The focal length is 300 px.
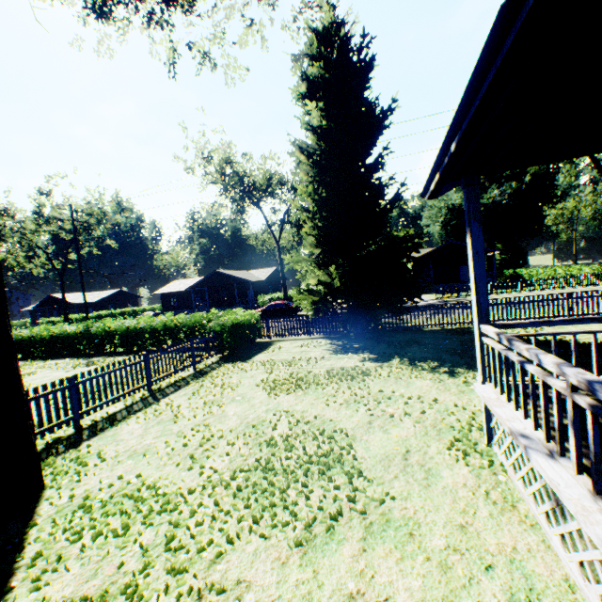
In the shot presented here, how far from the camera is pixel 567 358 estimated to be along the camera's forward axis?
8.92 m

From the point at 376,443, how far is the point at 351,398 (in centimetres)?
225

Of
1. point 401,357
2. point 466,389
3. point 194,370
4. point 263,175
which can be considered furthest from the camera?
point 263,175

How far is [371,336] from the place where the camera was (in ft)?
51.5

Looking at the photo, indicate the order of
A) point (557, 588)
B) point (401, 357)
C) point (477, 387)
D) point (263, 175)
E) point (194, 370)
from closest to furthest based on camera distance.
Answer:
point (557, 588) < point (477, 387) < point (401, 357) < point (194, 370) < point (263, 175)

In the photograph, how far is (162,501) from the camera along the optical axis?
4590 millimetres

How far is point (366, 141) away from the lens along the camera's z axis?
14.1 metres

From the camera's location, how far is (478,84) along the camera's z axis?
2.33 meters

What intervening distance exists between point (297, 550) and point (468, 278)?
4768 centimetres

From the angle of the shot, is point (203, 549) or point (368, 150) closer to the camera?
point (203, 549)

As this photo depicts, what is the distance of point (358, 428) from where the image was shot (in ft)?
20.2

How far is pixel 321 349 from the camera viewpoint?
13914 mm

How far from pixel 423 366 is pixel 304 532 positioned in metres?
7.14

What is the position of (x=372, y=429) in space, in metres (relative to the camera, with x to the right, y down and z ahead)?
(1.43, 2.59, 6.07)

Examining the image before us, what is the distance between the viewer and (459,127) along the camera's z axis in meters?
3.00

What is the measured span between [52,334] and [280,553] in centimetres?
2506

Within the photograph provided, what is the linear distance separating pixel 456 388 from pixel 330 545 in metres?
5.57

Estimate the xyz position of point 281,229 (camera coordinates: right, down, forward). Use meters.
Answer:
(-2.35, -8.78, 36.72)

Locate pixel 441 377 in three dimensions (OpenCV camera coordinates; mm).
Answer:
(3986, 2173, 8531)

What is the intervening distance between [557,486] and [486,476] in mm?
2029

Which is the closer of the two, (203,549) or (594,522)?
(594,522)

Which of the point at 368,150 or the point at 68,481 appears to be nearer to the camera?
the point at 68,481

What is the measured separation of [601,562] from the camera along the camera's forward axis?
2.97 meters
